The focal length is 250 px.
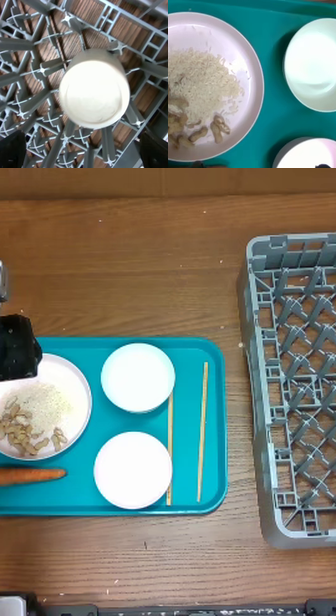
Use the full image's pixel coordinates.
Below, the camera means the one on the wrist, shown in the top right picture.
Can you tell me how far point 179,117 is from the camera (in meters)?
0.31

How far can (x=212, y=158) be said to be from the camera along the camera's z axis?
1.109 ft

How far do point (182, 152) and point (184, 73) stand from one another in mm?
101

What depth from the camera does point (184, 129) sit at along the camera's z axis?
1.065ft

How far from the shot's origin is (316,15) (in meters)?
0.35

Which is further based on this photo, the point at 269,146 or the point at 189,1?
the point at 269,146

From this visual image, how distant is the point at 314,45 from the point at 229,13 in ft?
0.41

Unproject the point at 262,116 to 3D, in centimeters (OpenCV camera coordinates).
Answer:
(1.6, 4.5, 34.7)

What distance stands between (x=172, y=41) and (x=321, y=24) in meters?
0.19

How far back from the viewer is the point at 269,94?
0.35 m

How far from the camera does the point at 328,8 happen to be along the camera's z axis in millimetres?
341

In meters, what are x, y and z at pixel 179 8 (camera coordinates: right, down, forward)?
(-0.092, -0.097, 0.319)

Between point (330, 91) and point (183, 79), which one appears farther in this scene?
point (330, 91)

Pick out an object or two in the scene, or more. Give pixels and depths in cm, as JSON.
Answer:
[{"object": "white bowl", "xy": [326, 63], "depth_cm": 35.6}, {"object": "white plate", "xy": [186, 86], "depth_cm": 30.8}]

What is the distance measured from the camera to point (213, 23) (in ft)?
1.03

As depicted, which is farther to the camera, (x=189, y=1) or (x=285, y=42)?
(x=285, y=42)

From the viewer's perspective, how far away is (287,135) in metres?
0.35

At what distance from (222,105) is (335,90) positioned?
0.536 feet
